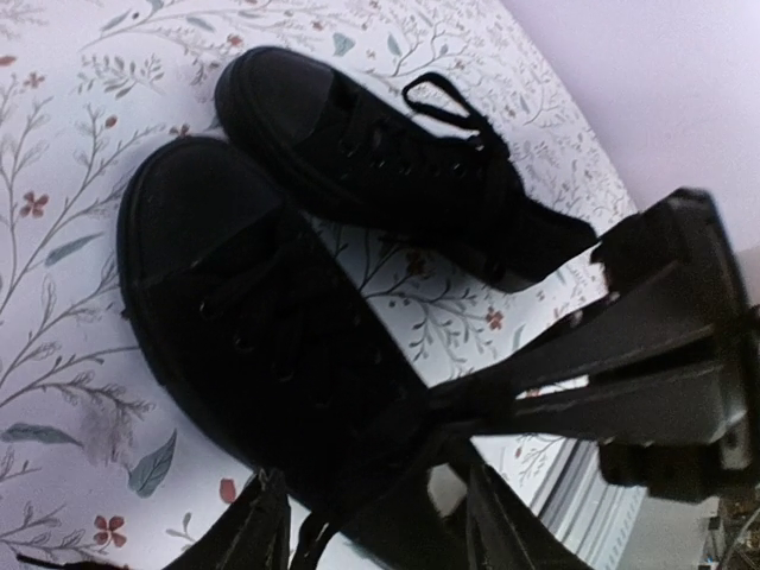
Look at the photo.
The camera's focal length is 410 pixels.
Which half of a non-mirrored copy of this photo contains the part of the floral cloth located at [109, 477], left or right?
Answer:
left
To grab the floral cloth located at [109, 477], should the gripper move toward the right or left side of the image?
Answer:
left
